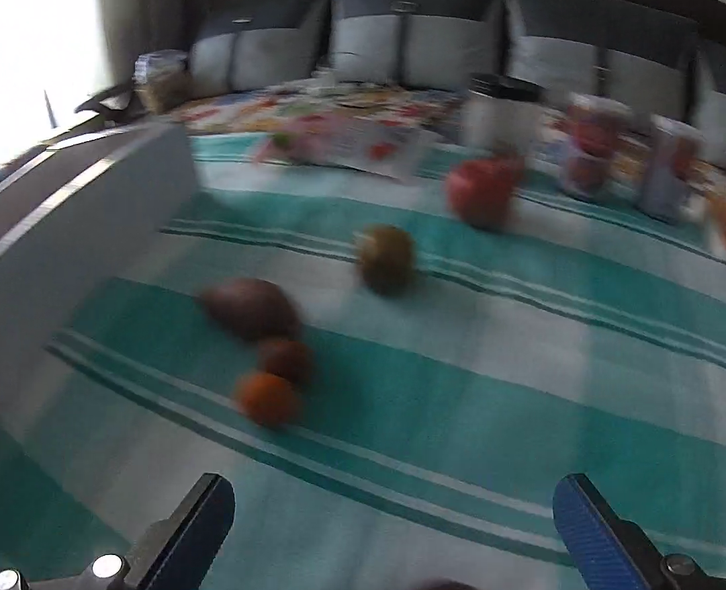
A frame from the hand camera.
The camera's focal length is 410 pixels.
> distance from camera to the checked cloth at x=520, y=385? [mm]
approx. 226mm
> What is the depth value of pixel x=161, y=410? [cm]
approx. 22.8cm
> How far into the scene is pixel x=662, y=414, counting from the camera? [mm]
approx. 199mm
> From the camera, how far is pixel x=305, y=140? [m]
approx. 0.461m
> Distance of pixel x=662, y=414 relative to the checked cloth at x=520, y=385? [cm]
approx. 9.8cm
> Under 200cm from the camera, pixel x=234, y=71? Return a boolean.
true
